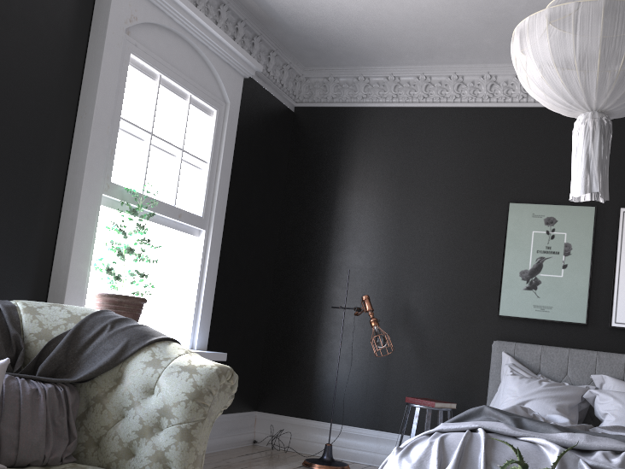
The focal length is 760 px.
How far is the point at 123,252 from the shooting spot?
5208mm

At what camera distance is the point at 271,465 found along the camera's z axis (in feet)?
21.3

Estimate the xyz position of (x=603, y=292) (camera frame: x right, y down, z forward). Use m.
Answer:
(2.57, 0.51, 6.61)

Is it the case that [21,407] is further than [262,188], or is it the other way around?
[262,188]

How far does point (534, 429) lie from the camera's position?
15.1 feet

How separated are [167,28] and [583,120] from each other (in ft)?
11.3

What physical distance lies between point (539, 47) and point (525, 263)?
3.92 m

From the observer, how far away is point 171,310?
21.1 feet

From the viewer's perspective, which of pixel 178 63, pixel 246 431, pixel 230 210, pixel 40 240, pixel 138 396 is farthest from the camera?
pixel 246 431

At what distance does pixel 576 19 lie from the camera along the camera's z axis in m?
3.07

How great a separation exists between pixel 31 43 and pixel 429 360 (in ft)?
14.4

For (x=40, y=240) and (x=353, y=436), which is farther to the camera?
(x=353, y=436)

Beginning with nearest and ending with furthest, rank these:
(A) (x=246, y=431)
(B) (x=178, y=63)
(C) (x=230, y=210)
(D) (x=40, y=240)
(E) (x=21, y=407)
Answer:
(E) (x=21, y=407), (D) (x=40, y=240), (B) (x=178, y=63), (C) (x=230, y=210), (A) (x=246, y=431)

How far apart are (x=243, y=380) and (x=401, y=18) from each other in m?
3.67

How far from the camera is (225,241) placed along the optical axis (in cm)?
688

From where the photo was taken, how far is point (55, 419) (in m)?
3.30

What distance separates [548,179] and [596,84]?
3944mm

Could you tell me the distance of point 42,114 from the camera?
15.4 feet

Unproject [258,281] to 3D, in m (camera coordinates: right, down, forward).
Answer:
(-0.54, 0.47, 7.53)

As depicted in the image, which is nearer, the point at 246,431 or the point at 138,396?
the point at 138,396

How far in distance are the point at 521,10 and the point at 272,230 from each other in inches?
126

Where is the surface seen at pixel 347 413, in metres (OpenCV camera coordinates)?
(0.34, 1.73, 7.28)

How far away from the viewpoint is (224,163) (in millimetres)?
6488
